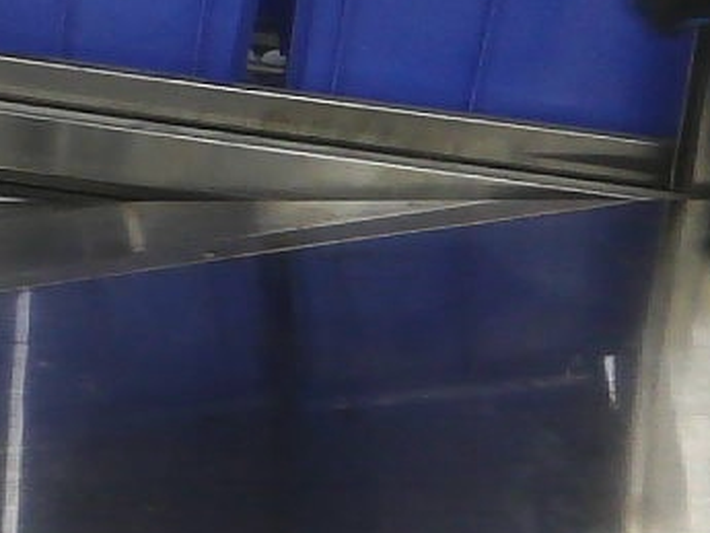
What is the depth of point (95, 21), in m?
0.749
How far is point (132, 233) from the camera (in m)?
0.707
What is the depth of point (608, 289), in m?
0.775
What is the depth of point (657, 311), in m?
0.736
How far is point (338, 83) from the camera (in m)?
0.733
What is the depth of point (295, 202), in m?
0.695
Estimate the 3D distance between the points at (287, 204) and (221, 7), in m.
0.165
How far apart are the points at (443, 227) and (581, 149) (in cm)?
10.9
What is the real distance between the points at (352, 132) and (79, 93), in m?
0.194
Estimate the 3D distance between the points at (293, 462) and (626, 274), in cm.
50.1
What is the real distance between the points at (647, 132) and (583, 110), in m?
0.049
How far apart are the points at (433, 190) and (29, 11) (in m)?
0.324
